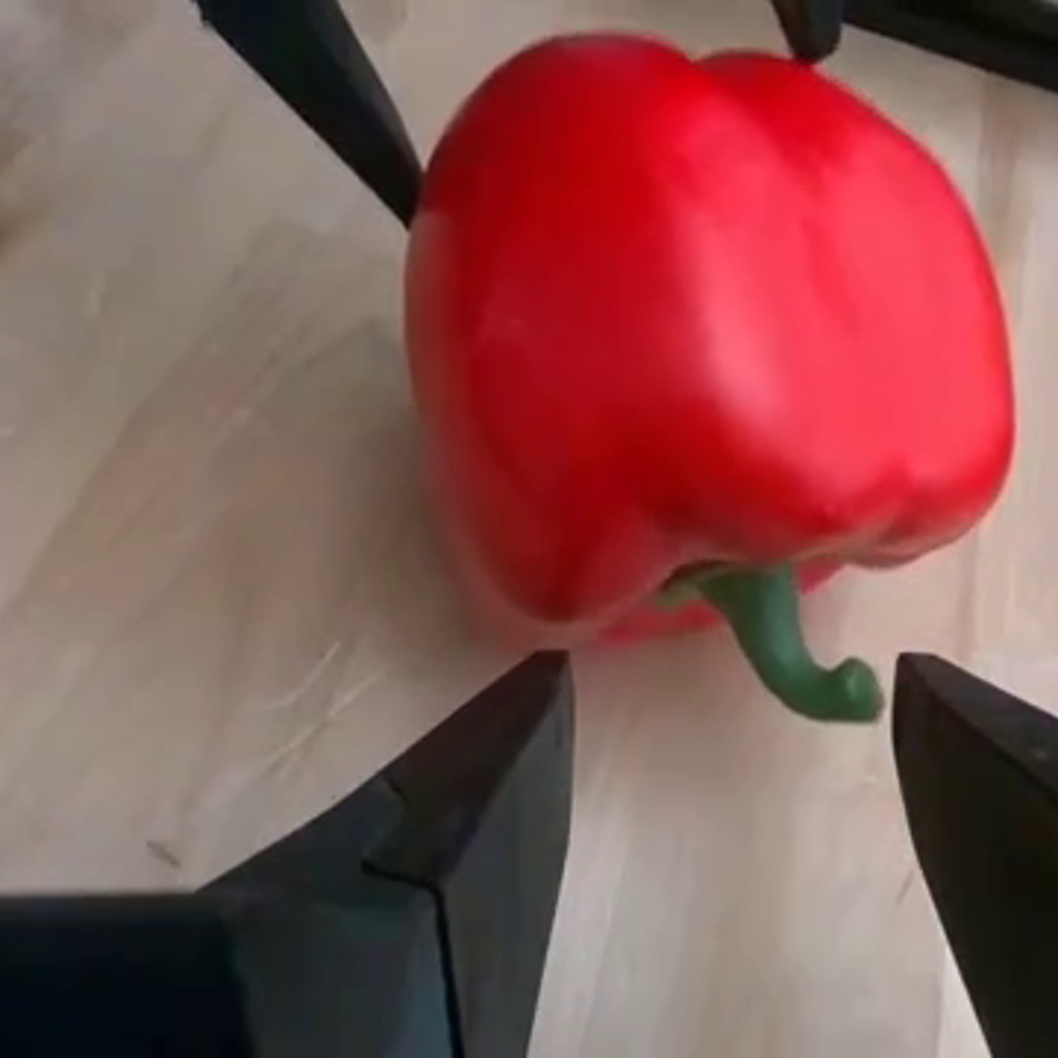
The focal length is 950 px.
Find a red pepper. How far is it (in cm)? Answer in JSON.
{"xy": [709, 321], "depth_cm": 9.1}
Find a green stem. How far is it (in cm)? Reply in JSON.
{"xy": [833, 695], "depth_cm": 11.5}
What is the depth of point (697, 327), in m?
0.091
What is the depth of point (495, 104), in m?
0.107
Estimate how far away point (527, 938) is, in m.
0.087
